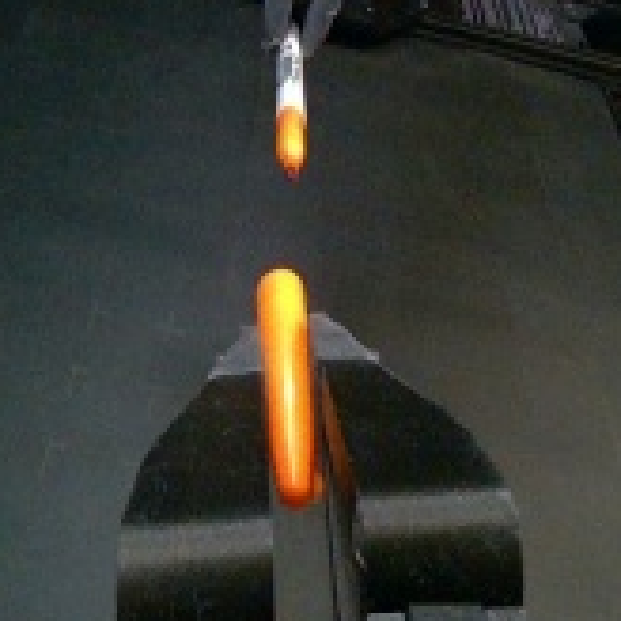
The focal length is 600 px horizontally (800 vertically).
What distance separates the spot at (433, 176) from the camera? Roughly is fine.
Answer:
22 in.
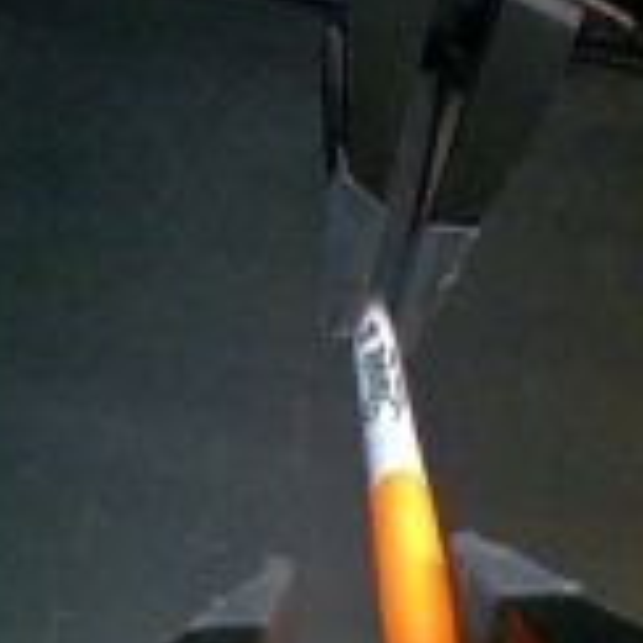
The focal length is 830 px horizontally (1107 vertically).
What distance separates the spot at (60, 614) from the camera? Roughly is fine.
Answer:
13 in.
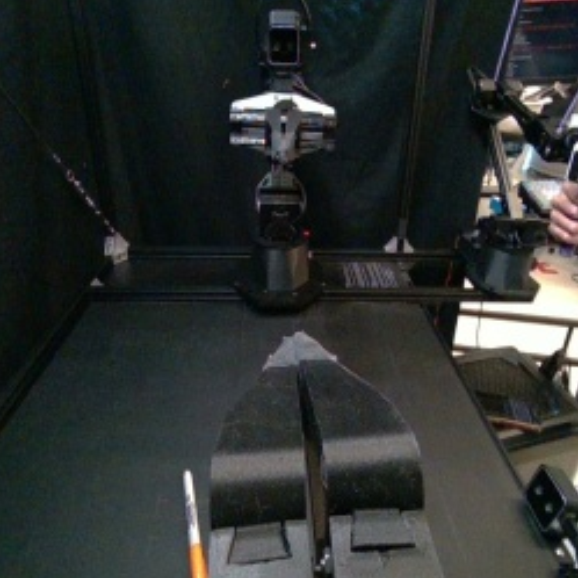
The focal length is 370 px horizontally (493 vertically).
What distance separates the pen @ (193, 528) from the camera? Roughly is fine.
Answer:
16 in.
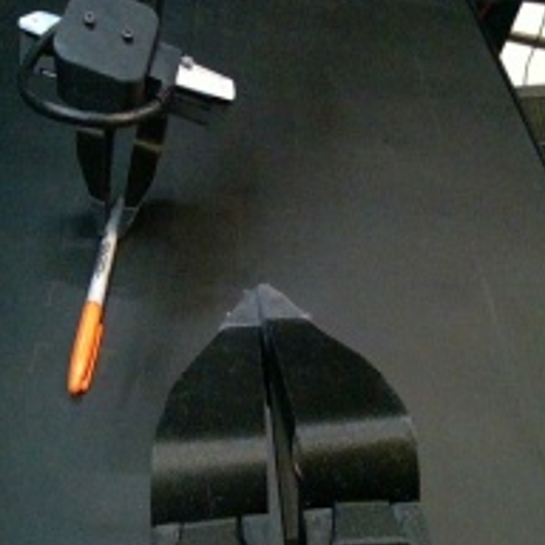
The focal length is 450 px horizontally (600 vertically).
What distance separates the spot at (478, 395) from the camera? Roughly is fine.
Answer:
14 in.
